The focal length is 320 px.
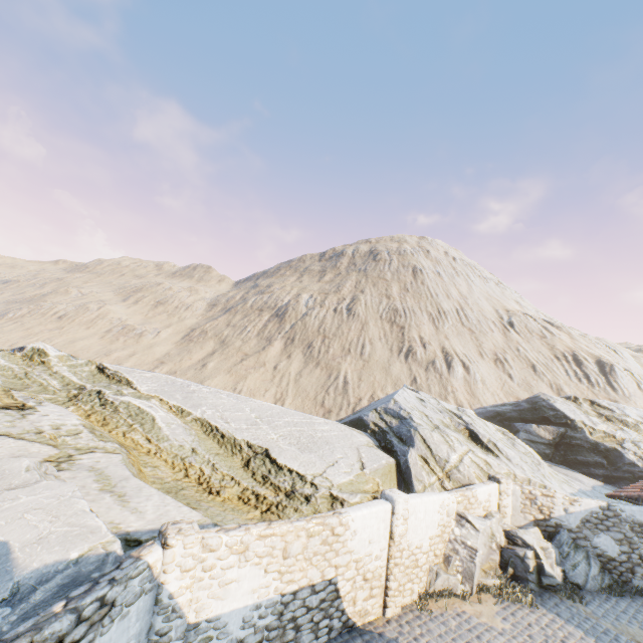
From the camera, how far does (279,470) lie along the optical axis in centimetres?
1149

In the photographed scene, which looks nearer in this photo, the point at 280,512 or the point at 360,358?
the point at 280,512

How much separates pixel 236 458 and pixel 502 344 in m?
54.7

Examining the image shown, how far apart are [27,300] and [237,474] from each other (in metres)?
97.3

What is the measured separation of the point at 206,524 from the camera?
8.28 metres

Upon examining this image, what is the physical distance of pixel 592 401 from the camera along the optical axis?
26.7 meters

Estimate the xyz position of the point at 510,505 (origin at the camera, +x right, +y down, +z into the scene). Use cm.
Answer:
(784, 763, 1330)

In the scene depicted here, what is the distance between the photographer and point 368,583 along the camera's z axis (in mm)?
9078

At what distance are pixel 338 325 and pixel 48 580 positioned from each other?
52.7 meters

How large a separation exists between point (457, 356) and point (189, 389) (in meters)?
44.1

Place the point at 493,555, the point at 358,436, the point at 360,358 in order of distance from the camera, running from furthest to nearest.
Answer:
1. the point at 360,358
2. the point at 358,436
3. the point at 493,555

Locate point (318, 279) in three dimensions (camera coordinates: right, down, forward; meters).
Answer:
(-0.61, -10.11, 77.94)

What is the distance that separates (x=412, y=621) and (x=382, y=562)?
1783mm

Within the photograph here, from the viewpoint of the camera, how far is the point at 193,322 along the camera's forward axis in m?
69.8

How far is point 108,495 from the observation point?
8023 millimetres

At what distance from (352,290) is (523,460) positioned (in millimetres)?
52493

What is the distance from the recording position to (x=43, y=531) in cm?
568

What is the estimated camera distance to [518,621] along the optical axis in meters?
9.78

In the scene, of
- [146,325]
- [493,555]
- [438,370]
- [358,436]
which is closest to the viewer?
[493,555]

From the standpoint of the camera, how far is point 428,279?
228 feet

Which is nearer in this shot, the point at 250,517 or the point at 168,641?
the point at 168,641

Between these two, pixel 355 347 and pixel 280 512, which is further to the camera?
pixel 355 347

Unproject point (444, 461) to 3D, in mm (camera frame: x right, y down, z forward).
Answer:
(5536, 6304, 14461)
